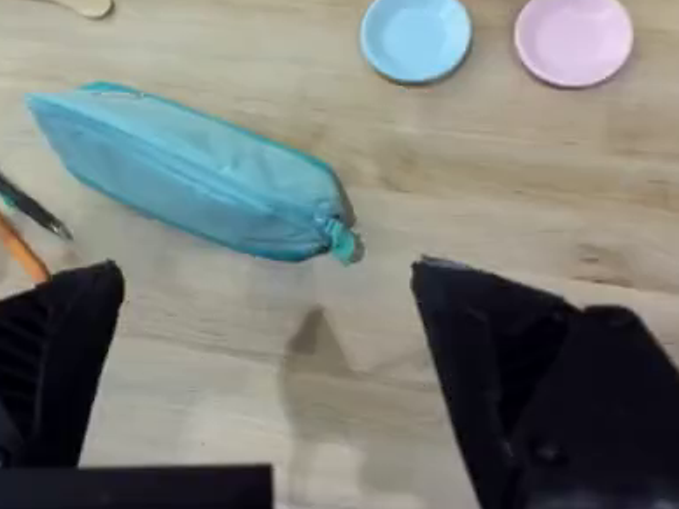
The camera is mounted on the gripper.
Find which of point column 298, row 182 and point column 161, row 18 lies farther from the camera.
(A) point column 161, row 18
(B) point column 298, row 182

(A)

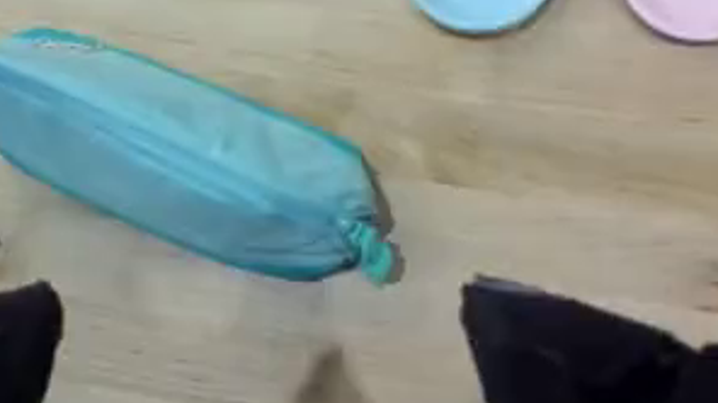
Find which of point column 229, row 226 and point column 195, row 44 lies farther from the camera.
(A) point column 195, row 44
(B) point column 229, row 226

(A)

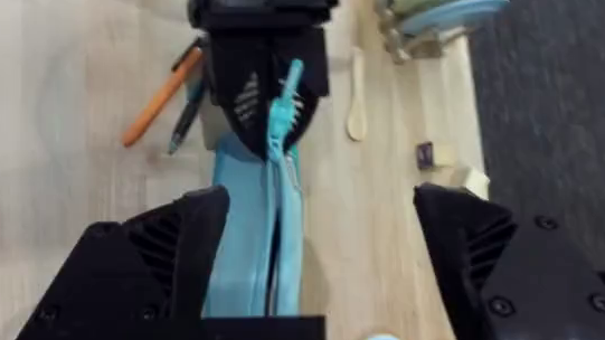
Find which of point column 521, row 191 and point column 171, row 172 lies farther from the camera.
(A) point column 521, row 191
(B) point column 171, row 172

(A)

